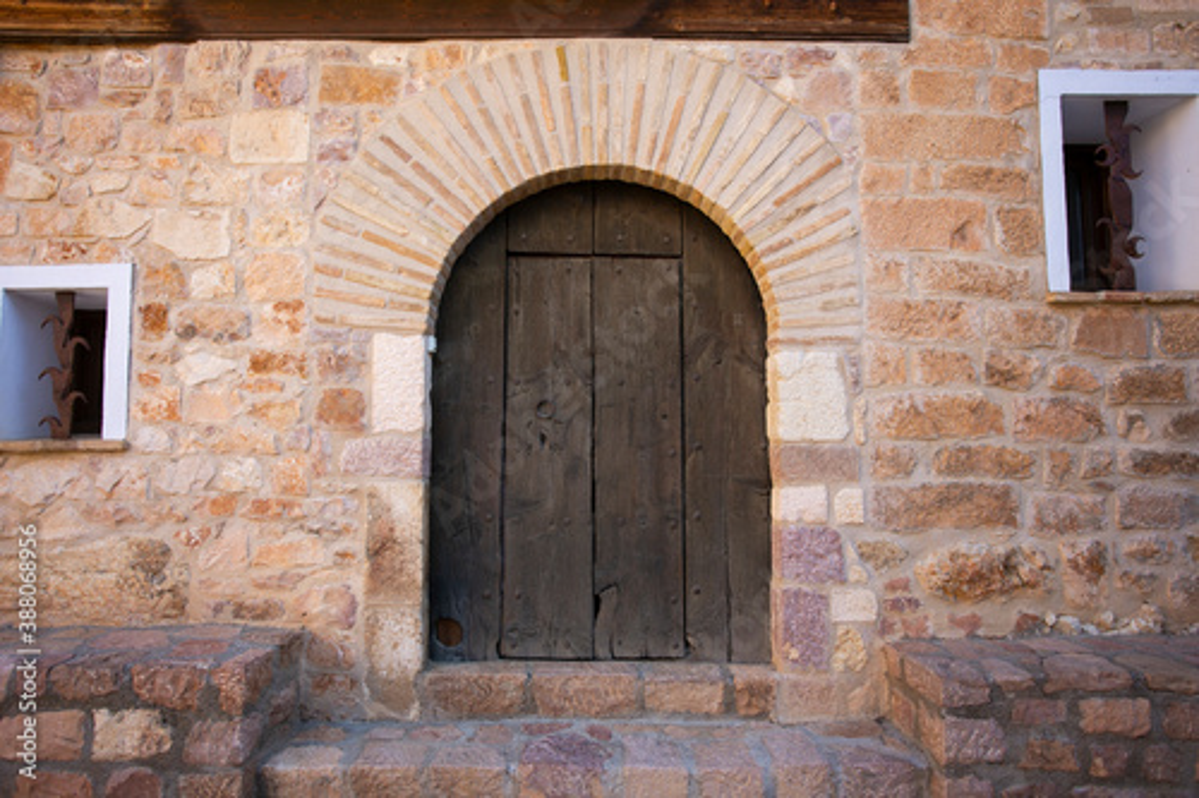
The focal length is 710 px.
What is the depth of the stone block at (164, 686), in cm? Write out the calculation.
Edges: (132, 686), (204, 685)
True size ≈ 22.5 cm
Apparent size = √((204 - 132)² + (686 - 685)²) = 72 px
Depth = focal length · true size / apparent size = 710 · 22.5 / 72 = 221.9 cm
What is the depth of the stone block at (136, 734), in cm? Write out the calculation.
Edges: (93, 735), (171, 735)
True size ≈ 24.6 cm
Apparent size = 171 - 93 = 78 px
Depth = focal length · true size / apparent size = 710 · 24.6 / 78 = 223.9 cm
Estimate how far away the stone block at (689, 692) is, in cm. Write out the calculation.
Edges: (643, 689), (725, 690)
True size ≈ 30.4 cm
Apparent size = √((725 - 643)² + (690 - 689)²) = 82 px
Depth = focal length · true size / apparent size = 710 · 30.4 / 82 = 263.2 cm
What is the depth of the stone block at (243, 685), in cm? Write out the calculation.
Edges: (240, 653), (240, 714)
True size ≈ 19.2 cm
Apparent size = 714 - 653 = 61 px
Depth = focal length · true size / apparent size = 710 · 19.2 / 61 = 223.5 cm
